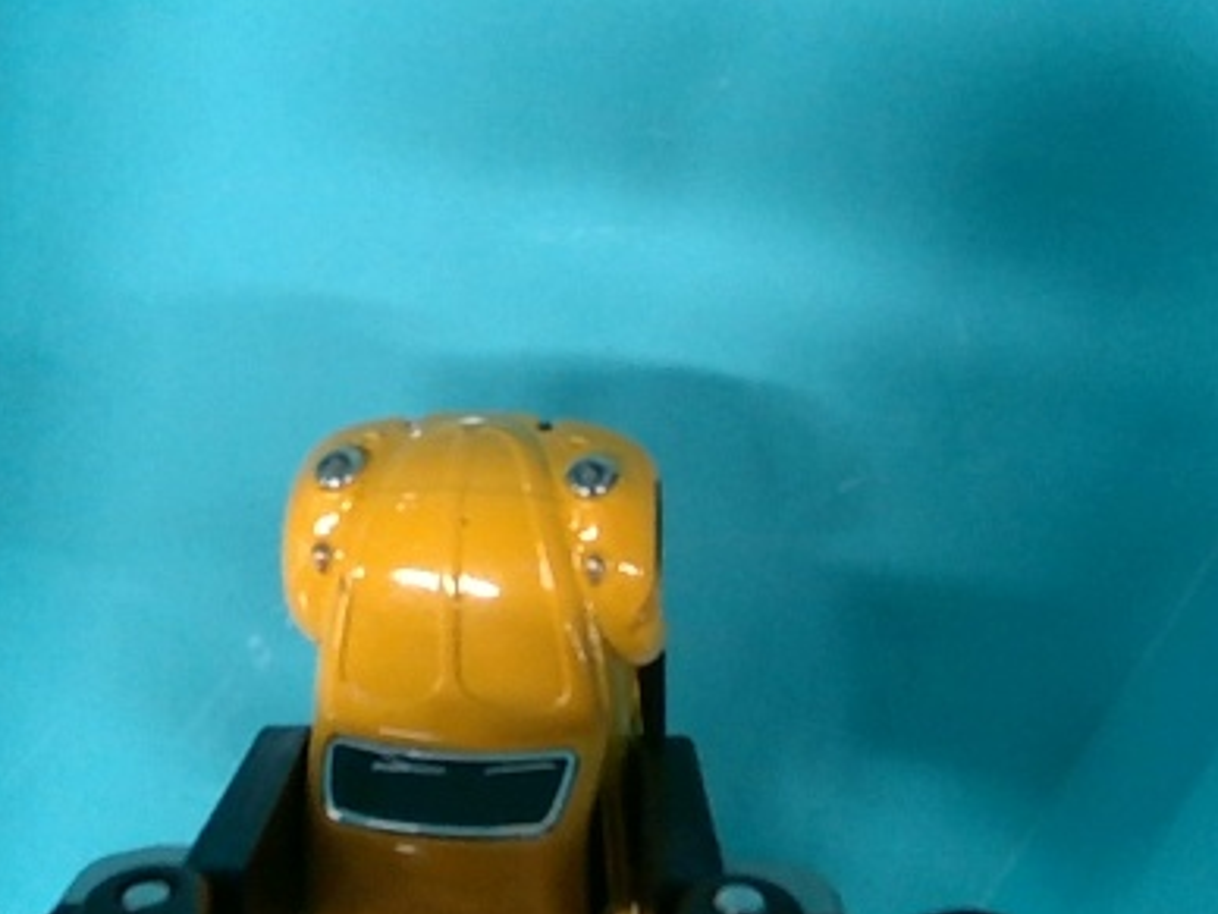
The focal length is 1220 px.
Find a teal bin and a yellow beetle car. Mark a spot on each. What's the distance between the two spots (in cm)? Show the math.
Teal bin: pixel (933, 73), depth ≈ 17.8 cm
Yellow beetle car: pixel (466, 557), depth ≈ 13.8 cm
Offset in the image plane ≈ 9.2 cm
Depth offset = 17.8 - 13.8 = 4.0 cm
Total distance = √(offset in the image plane² + depth offset²) = √(9.2² + 4.0²) = 10.0 cm
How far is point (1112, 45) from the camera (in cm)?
17.1
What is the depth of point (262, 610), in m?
0.234
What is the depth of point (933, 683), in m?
0.211
